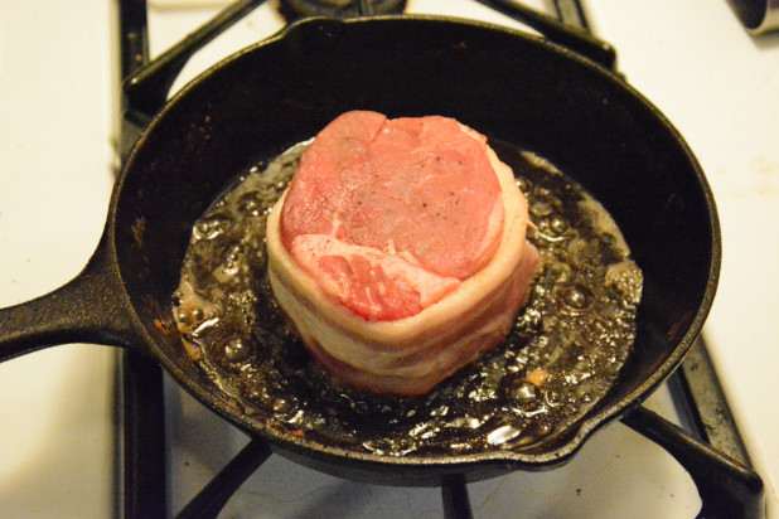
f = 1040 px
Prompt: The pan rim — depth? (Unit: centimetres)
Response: 33.3

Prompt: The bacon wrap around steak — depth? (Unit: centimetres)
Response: 39.4

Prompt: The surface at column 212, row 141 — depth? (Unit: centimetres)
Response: 45.4

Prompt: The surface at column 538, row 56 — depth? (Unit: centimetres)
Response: 45.1

